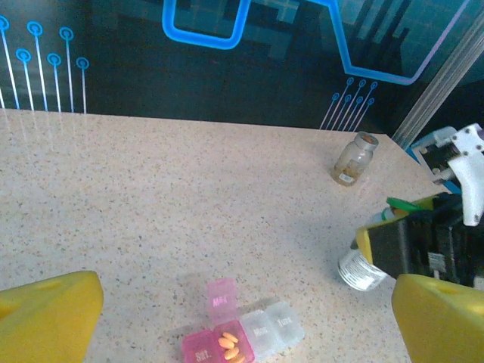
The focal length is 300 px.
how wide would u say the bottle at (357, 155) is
5 centimeters

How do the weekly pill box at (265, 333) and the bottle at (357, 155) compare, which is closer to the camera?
the weekly pill box

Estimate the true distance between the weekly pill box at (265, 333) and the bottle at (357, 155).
35 centimeters

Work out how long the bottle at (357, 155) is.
10 centimeters

